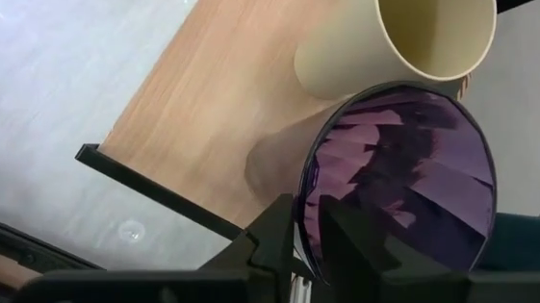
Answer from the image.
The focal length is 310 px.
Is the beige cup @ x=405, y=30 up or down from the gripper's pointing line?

Up

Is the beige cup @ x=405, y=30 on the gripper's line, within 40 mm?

No

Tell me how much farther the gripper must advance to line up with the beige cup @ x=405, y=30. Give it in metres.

0.124 m

